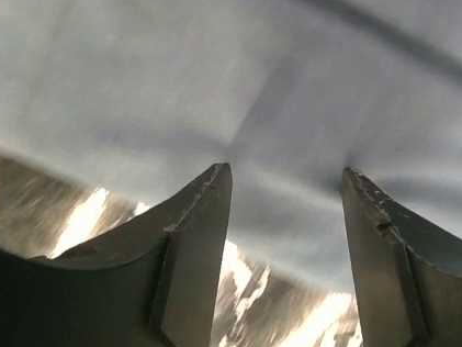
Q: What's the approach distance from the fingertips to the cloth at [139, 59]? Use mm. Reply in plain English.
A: About 30 mm, forward only.
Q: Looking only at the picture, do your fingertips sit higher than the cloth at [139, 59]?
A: No.
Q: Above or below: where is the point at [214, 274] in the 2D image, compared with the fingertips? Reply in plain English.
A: The point at [214, 274] appears below the fingertips in the 2D image.
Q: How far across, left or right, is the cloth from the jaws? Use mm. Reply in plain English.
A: Maybe 51 mm to the left.
